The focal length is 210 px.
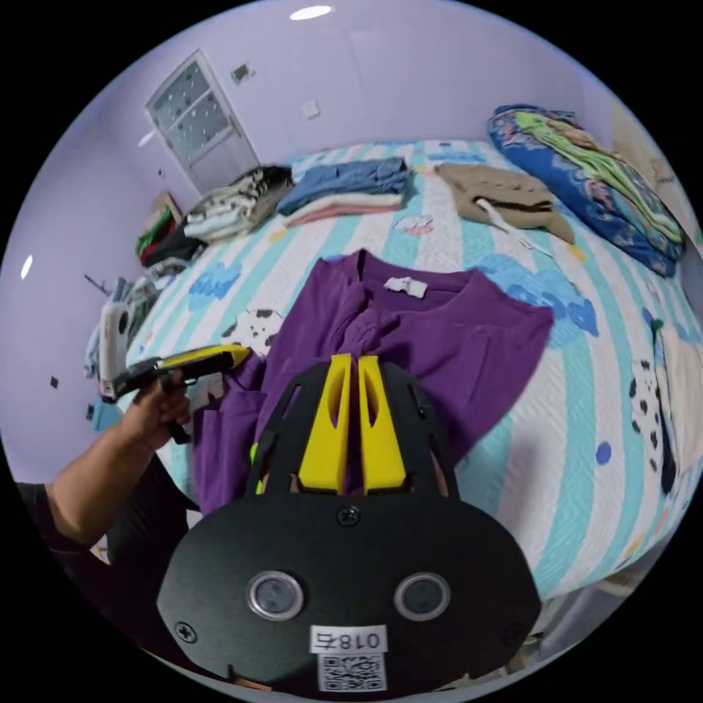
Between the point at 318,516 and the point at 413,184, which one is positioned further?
the point at 413,184

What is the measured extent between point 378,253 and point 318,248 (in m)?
0.147

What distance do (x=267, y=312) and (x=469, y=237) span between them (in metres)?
0.423

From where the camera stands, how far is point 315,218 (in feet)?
1.598

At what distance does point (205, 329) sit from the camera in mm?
405

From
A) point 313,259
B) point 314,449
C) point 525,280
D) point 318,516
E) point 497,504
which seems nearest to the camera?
point 318,516

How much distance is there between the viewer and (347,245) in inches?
15.72

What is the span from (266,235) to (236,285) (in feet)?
0.707

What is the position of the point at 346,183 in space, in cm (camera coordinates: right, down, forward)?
(-1.9, -44.8, 41.5)

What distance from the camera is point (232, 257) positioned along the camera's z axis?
53.8 centimetres

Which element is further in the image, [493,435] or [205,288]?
[205,288]

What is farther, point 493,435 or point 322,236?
point 322,236

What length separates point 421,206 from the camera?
40.9cm

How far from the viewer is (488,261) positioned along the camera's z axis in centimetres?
29.6

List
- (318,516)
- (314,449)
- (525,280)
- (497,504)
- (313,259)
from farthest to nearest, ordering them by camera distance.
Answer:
(313,259), (525,280), (497,504), (314,449), (318,516)

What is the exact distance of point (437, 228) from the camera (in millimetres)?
361

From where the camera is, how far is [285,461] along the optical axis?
64 millimetres

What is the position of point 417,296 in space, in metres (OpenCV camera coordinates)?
(0.089, -0.086, 0.270)

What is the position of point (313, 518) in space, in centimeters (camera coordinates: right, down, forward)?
(-1.0, 4.1, 4.4)

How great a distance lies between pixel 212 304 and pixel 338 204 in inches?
16.08

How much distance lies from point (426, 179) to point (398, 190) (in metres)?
0.205

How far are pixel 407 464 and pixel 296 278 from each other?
0.404 meters

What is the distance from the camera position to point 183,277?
0.614 m
